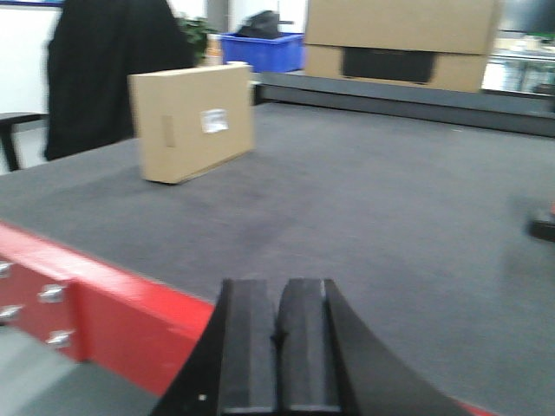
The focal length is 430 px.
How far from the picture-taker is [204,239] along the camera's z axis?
46.5 cm

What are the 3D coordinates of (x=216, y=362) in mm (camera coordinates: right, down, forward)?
(-13, 34, 85)

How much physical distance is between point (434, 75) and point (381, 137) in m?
0.350

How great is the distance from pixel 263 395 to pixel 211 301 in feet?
0.966

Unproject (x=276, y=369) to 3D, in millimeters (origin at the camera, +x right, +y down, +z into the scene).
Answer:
(-1, 35, 85)

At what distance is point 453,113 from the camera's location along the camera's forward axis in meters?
1.056

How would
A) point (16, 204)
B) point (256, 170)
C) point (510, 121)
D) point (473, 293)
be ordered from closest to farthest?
point (473, 293), point (16, 204), point (256, 170), point (510, 121)

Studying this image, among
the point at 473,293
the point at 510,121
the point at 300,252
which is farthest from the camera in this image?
the point at 510,121

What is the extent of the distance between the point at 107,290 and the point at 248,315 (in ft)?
0.983

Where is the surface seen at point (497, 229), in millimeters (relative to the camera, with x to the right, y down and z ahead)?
(267, 44, 531)

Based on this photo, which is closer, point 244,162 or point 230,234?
point 230,234

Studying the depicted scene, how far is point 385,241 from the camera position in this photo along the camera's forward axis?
484mm

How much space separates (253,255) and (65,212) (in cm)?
24.6

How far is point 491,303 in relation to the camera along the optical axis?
38.7cm

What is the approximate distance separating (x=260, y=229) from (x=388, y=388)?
42.3 centimetres

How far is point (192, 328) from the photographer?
1.058ft

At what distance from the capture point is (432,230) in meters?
0.515

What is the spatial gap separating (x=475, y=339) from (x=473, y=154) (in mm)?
559

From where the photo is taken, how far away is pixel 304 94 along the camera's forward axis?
1.167m

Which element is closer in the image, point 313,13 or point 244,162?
point 244,162

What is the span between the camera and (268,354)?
0.287ft

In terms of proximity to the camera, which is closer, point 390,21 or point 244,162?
point 244,162

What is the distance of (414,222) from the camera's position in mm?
533
